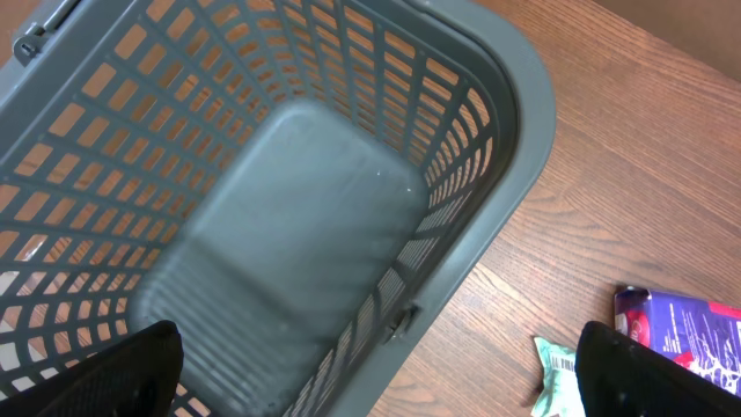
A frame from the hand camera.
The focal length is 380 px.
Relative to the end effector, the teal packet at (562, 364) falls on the right.
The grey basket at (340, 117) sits 40 cm from the gripper's fingertips.
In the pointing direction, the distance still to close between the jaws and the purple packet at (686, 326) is 22 cm.
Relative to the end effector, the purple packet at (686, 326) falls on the right.
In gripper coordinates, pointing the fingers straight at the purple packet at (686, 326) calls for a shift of 32 cm right and 20 cm down.
